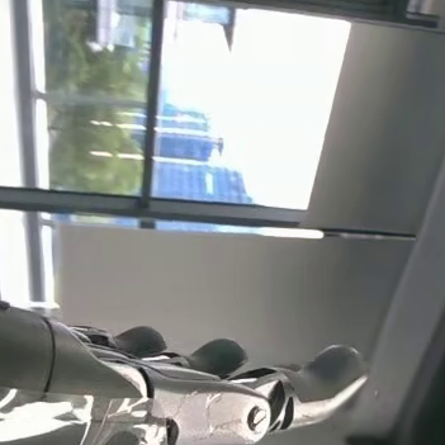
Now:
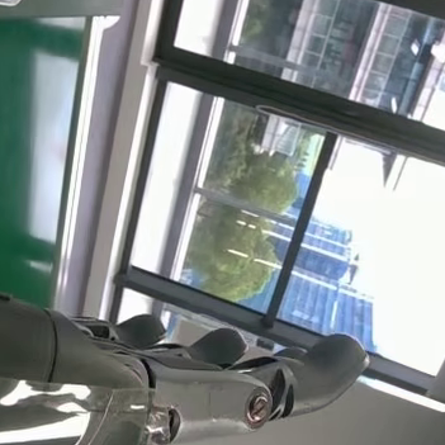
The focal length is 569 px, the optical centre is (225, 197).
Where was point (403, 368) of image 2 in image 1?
[279, 210]
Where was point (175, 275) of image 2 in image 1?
[42, 184]
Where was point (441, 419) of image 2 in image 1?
[317, 244]
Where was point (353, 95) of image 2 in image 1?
out of view
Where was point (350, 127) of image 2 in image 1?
out of view
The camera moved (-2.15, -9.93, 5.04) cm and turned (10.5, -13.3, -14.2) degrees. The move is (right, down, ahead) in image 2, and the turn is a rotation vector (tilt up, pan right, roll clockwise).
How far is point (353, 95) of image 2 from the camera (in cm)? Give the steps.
Same point in image 1: out of view, so can't triangulate
Depth: about 291.1 cm
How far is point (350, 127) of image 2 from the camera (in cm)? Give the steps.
Same point in image 1: out of view, so can't triangulate
Depth: about 290.5 cm
